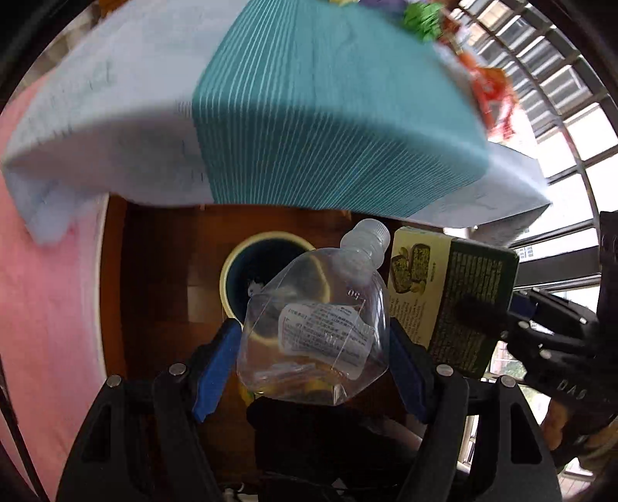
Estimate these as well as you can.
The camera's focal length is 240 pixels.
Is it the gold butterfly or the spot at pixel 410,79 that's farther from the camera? Not found
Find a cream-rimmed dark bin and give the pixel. 231,270
